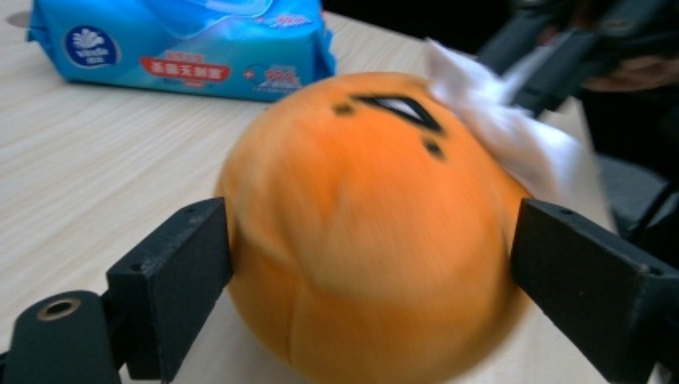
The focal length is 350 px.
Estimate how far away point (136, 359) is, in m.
0.063
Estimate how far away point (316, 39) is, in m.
0.253
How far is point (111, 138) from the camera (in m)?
0.222
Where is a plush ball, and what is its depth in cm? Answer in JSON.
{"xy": [373, 199], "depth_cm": 7.8}
